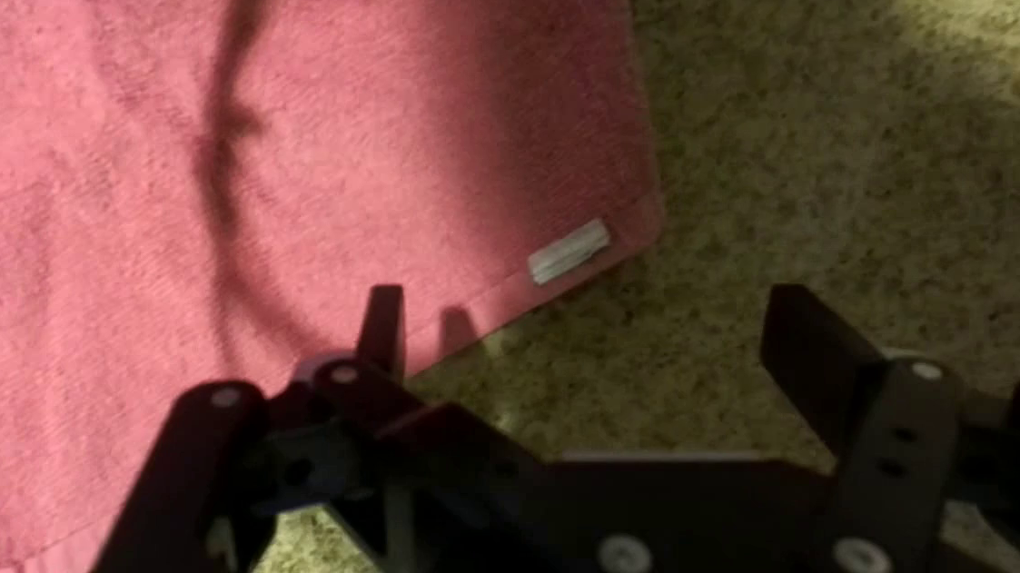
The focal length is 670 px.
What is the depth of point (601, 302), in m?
0.22
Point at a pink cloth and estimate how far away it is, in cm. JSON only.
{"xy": [232, 120], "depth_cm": 21.7}
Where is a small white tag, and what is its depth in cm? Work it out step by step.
Position in the image: (555, 261)
Opposite edges: (531, 273), (607, 231)
Size in the image = √((607 - 531)² + (273 - 231)²) = 87 px
True size ≈ 2.7 cm
Depth = focal length · true size / size in the image = 670 · 2.7 / 87 = 20.8 cm
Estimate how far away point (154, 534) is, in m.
0.08
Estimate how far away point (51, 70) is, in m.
0.22
